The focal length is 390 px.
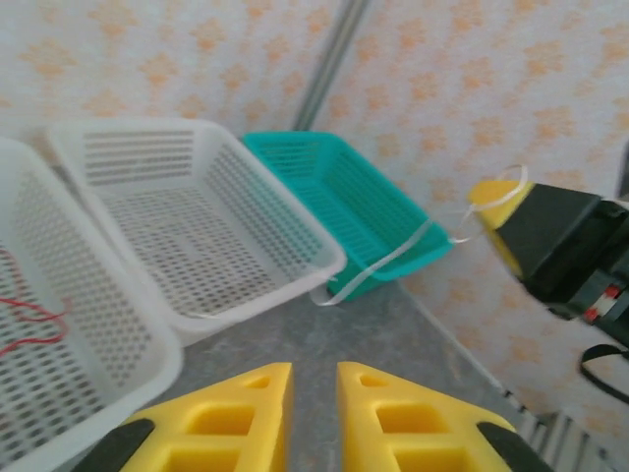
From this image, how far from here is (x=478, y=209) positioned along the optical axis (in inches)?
9.55

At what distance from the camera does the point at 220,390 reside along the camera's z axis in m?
0.075

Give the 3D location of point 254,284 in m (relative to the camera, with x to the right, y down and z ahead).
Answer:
(-0.079, 0.068, 0.552)

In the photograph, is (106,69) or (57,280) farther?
(106,69)

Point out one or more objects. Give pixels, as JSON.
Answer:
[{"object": "red cable", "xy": [34, 320]}]

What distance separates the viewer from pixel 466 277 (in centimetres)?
70.4

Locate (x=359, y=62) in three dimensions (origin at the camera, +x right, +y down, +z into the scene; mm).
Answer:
(98, -344, 760)

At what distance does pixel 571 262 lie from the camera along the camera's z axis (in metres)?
0.217

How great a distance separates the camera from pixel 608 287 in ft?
0.624

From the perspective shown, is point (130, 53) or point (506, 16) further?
point (506, 16)

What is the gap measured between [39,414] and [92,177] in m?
0.319

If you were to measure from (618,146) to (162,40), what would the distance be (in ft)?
2.143

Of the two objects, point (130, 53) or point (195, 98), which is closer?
point (130, 53)

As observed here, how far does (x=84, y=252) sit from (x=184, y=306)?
0.139 meters

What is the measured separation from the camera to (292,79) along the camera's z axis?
77.1 cm

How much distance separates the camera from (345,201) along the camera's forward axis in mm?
811

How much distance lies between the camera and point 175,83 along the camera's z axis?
609 mm

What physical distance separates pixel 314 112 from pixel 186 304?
0.533 m
